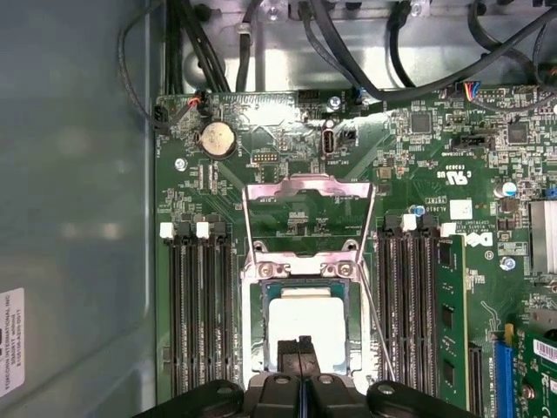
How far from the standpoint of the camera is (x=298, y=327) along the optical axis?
197 millimetres

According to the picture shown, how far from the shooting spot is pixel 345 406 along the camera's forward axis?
0.089 metres

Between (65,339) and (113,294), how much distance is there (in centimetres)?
3.7

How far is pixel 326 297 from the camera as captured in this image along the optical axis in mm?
198

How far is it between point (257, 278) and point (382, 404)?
11.5cm

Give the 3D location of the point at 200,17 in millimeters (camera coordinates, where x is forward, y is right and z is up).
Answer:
(231, -51, 131)

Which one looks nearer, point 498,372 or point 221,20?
point 498,372

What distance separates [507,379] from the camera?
0.193m

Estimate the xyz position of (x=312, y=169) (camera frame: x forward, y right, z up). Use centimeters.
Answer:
(20.9, 2.2, 2.6)

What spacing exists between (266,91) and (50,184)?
134 millimetres

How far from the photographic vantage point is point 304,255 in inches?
8.03

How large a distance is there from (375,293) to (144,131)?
167 millimetres

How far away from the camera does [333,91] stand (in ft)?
0.693

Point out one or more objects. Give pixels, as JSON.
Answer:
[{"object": "cpu cover", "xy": [308, 185]}]

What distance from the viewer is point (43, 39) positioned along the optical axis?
0.391ft

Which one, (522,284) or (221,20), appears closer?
(522,284)

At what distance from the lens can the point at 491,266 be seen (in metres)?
0.204
